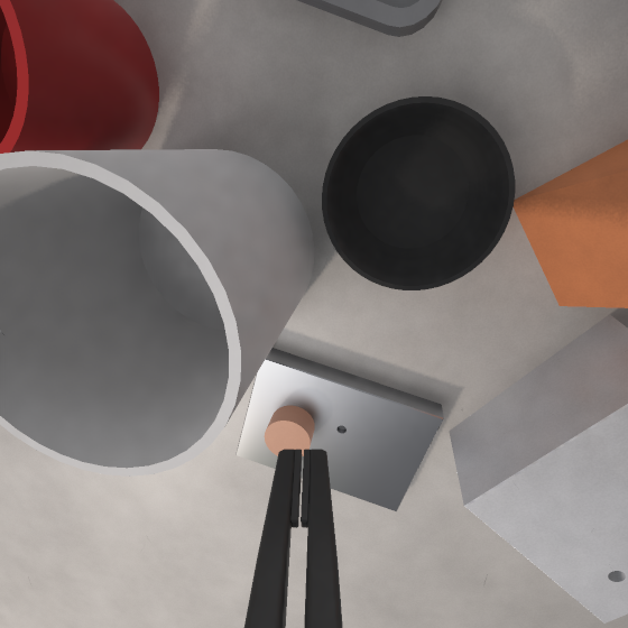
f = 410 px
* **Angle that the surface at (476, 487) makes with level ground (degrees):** 90°
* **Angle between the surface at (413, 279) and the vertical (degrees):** 7°
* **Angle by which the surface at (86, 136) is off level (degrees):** 90°
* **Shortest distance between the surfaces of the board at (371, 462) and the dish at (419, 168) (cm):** 5.8 cm
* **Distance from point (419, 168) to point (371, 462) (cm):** 14.1 cm
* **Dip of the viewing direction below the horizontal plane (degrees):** 66°
